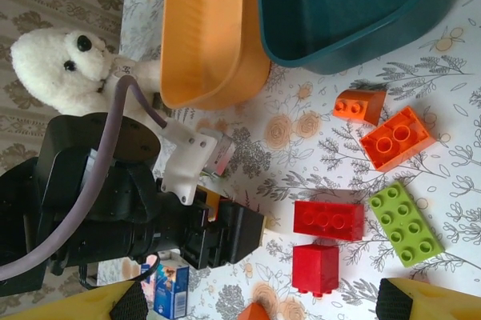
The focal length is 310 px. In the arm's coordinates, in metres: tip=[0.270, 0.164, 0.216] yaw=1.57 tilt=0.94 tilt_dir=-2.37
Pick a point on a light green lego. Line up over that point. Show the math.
Light green lego: at (414, 243)
Spot straight below the gripper: (441, 252)
Error right in the picture ≈ -0.018 m
Error up in the picture ≈ 0.007 m
Picture right, in the arm's axes = (cos(yaw), sin(yaw)) = (cos(1.57), sin(1.57)) = (0.001, 1.000)
Picture up, in the arm's axes = (-sin(yaw), cos(yaw)) = (-1.000, 0.001)
Move = error right × picture right + error up × picture up = -0.018 × (0.001, 1.000) + 0.007 × (-1.000, 0.001) = (-0.007, -0.018) m
Target = tip + move = (0.270, 0.164) + (-0.007, -0.018) = (0.263, 0.146) m
Distance to move = √((-0.007)² + (-0.018)²) = 0.019 m
Lined up before moving (within 0.02 m)? 0.019 < 0.02, so yes
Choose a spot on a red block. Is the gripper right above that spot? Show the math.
Red block: at (337, 221)
Spot straight below the gripper: (441, 252)
Error right in the picture ≈ -0.078 m
Error up in the picture ≈ 0.027 m
Picture right, in the arm's axes = (cos(yaw), sin(yaw)) = (cos(1.57), sin(1.57)) = (0.001, 1.000)
Picture up, in the arm's axes = (-sin(yaw), cos(yaw)) = (-1.000, 0.001)
Move = error right × picture right + error up × picture up = -0.078 × (0.001, 1.000) + 0.027 × (-1.000, 0.001) = (-0.027, -0.078) m
Target = tip + move = (0.270, 0.164) + (-0.027, -0.078) = (0.243, 0.086) m
Distance to move = √((-0.027)² + (-0.078)²) = 0.083 m
Lined up (within 0.02 m)? 0.083 ≥ 0.02, so no
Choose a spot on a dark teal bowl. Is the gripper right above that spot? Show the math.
Dark teal bowl: at (321, 27)
Spot straight below the gripper: (441, 252)
Error right in the picture ≈ -0.087 m
Error up in the picture ≈ 0.230 m
Picture right, in the arm's axes = (cos(yaw), sin(yaw)) = (cos(1.57), sin(1.57)) = (0.001, 1.000)
Picture up, in the arm's axes = (-sin(yaw), cos(yaw)) = (-1.000, 0.001)
Move = error right × picture right + error up × picture up = -0.087 × (0.001, 1.000) + 0.230 × (-1.000, 0.001) = (-0.230, -0.087) m
Target = tip + move = (0.270, 0.164) + (-0.230, -0.087) = (0.040, 0.077) m
Distance to move = √((-0.230)² + (-0.087)²) = 0.246 m
Lined up (within 0.02 m)? 0.246 ≥ 0.02, so no
